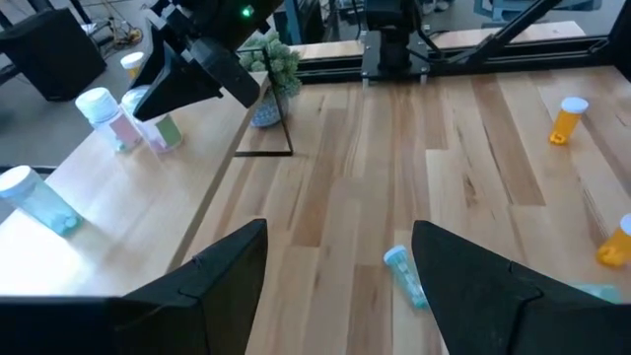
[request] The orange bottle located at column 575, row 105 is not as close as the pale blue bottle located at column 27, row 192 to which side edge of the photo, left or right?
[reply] Left
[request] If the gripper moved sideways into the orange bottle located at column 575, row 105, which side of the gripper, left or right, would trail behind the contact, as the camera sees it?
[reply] Left
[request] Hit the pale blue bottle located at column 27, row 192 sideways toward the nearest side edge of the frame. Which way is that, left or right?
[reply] Left
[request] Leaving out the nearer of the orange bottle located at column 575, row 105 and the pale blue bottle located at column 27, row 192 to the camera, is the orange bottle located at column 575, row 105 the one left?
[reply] Yes
